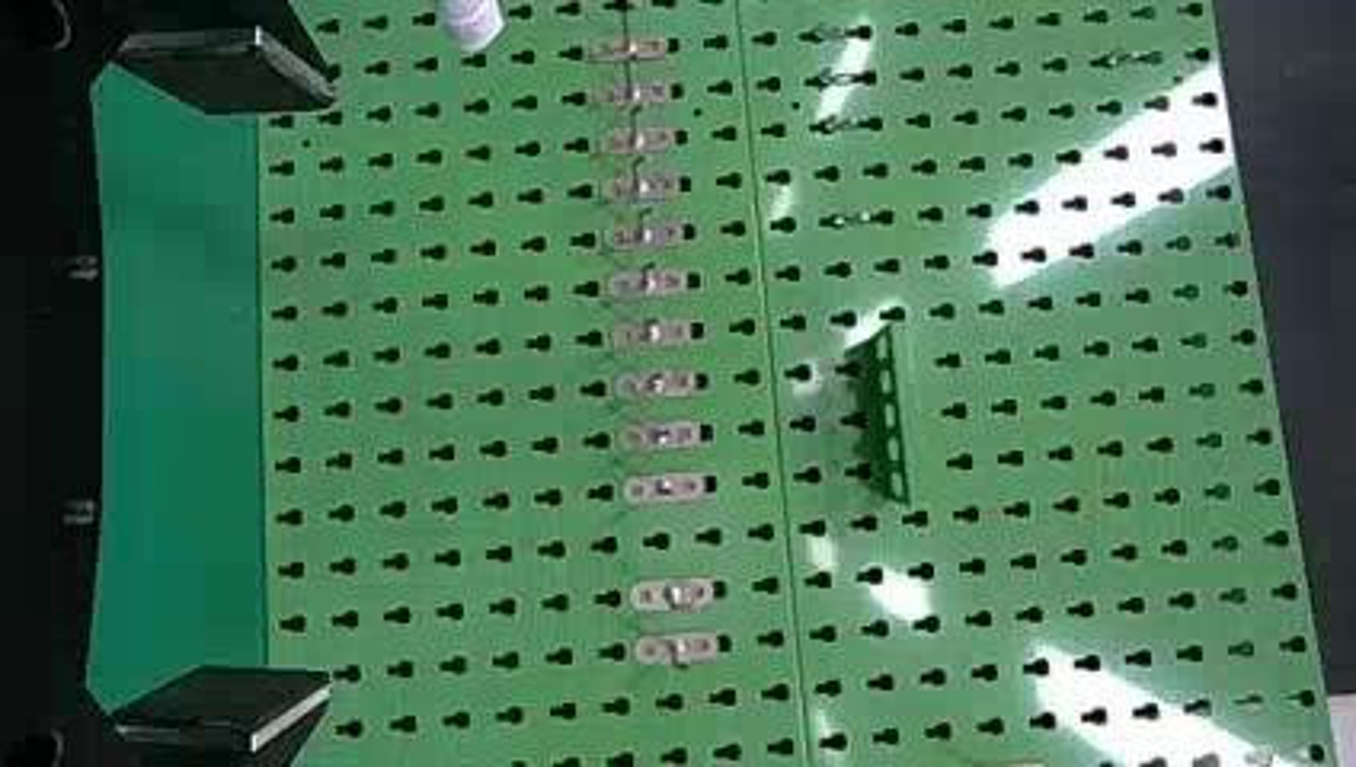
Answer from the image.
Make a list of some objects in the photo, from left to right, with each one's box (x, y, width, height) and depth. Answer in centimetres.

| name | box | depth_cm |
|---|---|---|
| green perforated metal panel | [262, 0, 1068, 767] | 66.8 |
| metal clip | [592, 38, 76, 26] | 70.9 |
| metal clip | [595, 80, 80, 29] | 70.3 |
| metal clip | [601, 128, 77, 29] | 69.6 |
| metal clip | [601, 176, 80, 25] | 69.4 |
| metal clip | [608, 268, 83, 29] | 68.2 |
| metal clip | [608, 221, 80, 28] | 69.0 |
| metal clip | [614, 320, 86, 28] | 67.9 |
| metal clip | [614, 371, 83, 28] | 66.7 |
| metal clip | [620, 422, 90, 29] | 66.1 |
| metal clip | [624, 473, 89, 32] | 66.0 |
| metal clip | [630, 578, 86, 36] | 64.8 |
| metal clip | [633, 633, 87, 35] | 64.4 |
| metal clip | [806, 67, 70, 22] | 71.4 |
| metal clip | [809, 115, 74, 19] | 70.4 |
| metal clip | [819, 211, 76, 19] | 70.2 |

